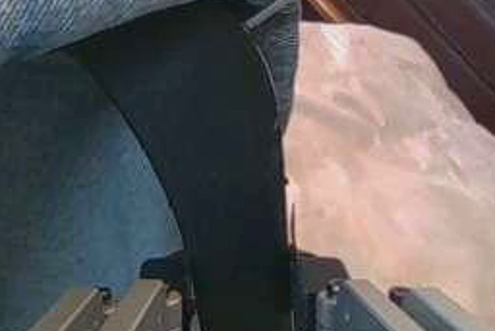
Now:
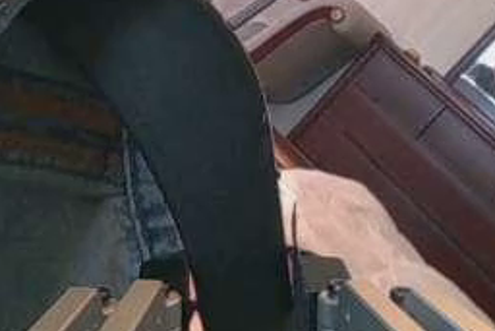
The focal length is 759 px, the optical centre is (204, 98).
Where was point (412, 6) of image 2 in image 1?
out of view
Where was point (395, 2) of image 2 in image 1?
out of view
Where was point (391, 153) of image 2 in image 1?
[443, 9]
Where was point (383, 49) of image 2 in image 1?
out of view
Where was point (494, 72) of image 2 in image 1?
out of view
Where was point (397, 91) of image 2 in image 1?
out of view
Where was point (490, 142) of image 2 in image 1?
out of view
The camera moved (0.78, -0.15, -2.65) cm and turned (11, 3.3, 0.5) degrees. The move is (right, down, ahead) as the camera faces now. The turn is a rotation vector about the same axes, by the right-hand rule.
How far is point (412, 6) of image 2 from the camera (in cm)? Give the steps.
Same point in image 1: out of view, so can't triangulate
Depth ≈ 340.5 cm
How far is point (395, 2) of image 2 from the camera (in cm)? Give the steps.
Same point in image 1: out of view, so can't triangulate
Depth ≈ 344.3 cm
